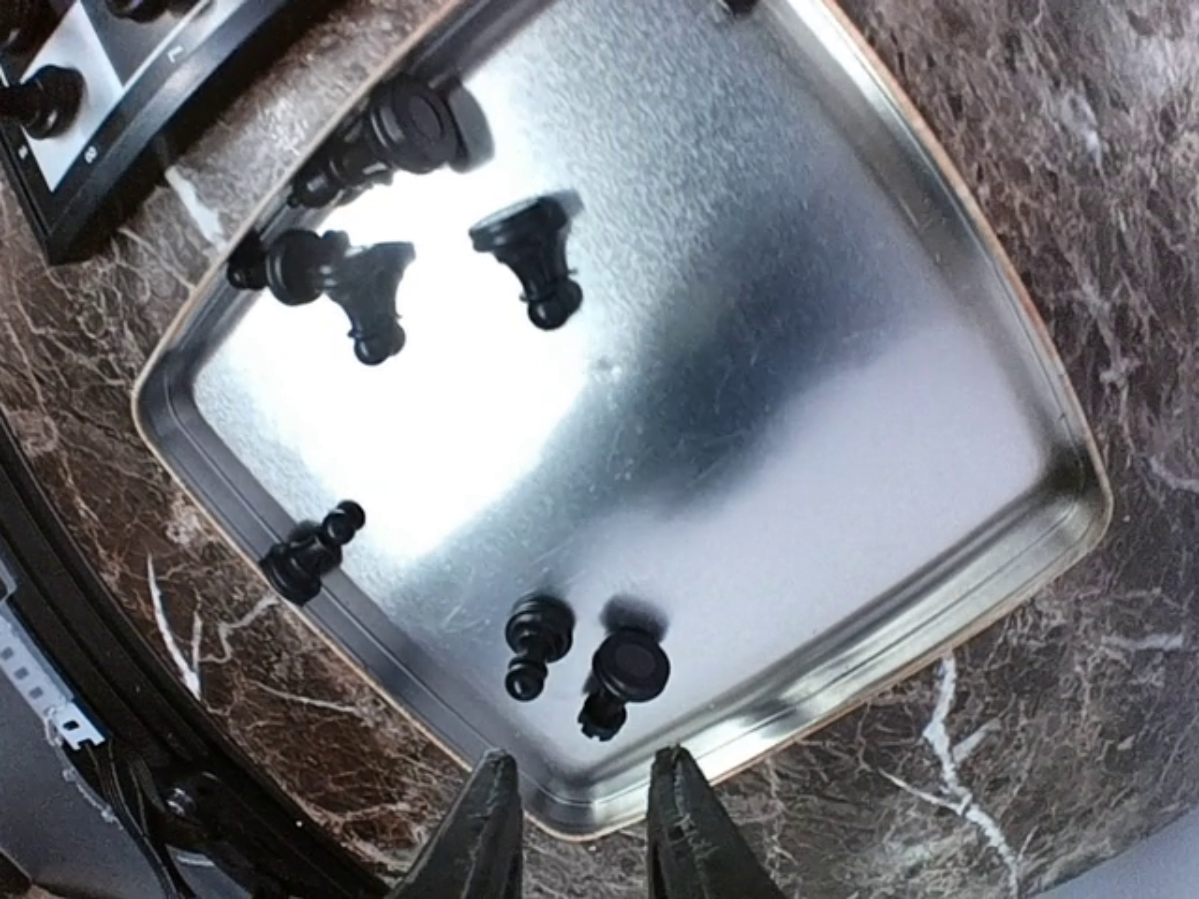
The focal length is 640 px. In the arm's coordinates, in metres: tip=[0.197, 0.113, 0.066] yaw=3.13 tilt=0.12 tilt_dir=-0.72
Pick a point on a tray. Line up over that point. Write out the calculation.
Tray: at (797, 444)
Going straight down, the gripper lands at: (607, 589)
Error right in the image ≈ 0.040 m
Error up in the image ≈ 0.036 m
Image right, in the arm's axes = (cos(yaw), sin(yaw)) = (cos(3.13), sin(3.13)) = (-1.000, 0.012)
Image up, in the arm's axes = (-sin(yaw), cos(yaw)) = (-0.012, -1.000)
Move = error right * image right + error up * image up = 0.040 * (-1.000, 0.012) + 0.036 * (-0.012, -1.000) = (-0.040, -0.036) m
Target = tip + move = (0.197, 0.113) + (-0.040, -0.036) = (0.157, 0.077) m
Length of the move = sqrt((-0.040)^2 + (-0.036)^2) = 0.054 m
Lined up before moving (within 0.02 m)? 0.054 >= 0.02, so no
